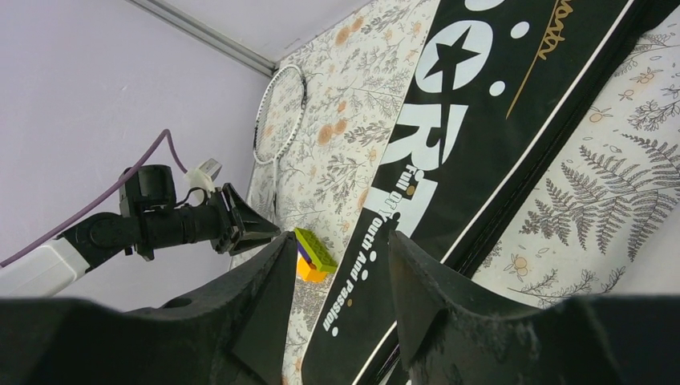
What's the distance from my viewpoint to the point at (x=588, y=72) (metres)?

Roughly 0.289 metres

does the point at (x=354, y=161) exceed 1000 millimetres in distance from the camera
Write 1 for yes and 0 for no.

0

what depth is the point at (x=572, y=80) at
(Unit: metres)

Roughly 0.295 metres

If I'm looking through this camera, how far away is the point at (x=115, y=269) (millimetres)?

Roughly 681 millimetres

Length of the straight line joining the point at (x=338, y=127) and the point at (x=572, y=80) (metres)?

Roughly 0.345 metres

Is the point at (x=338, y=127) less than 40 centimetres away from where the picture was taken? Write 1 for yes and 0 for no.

0

